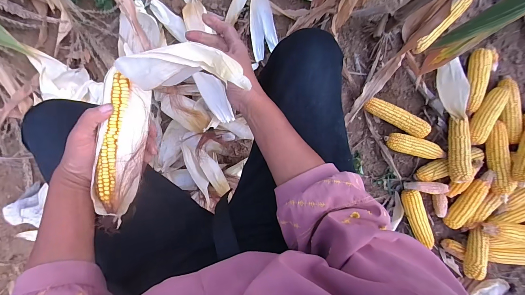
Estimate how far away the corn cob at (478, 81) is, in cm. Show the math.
Edge pixels: (483, 47), (472, 113)
Actual size ~ 20.1 cm
Size in pixels = sqrt((483 - 472)**2 + (113 - 47)**2) = 67 px
Focal length ~ 260 px
Distance = focal length * actual size / size in pixels = 260 * 20.1 / 67 = 78.0 cm
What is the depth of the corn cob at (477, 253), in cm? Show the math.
Edge pixels: (480, 226), (473, 279)
Actual size ~ 16.0 cm
Size in pixels = sqrt((480 - 473)**2 + (279 - 226)**2) = 53 px
Distance = focal length * actual size / size in pixels = 260 * 16.0 / 53 = 78.5 cm
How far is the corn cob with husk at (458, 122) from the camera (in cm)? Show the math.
Edge pixels: (448, 62), (466, 182)
Actual size ~ 34.9 cm
Size in pixels = sqrt((466 - 448)**2 + (182 - 62)**2) = 121 px
Distance = focal length * actual size / size in pixels = 260 * 34.9 / 121 = 75.0 cm
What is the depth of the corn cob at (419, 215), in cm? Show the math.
Edge pixels: (410, 189), (429, 249)
Actual size ~ 19.5 cm
Size in pixels = sqrt((429 - 410)**2 + (249 - 189)**2) = 63 px
Distance = focal length * actual size / size in pixels = 260 * 19.5 / 63 = 80.5 cm
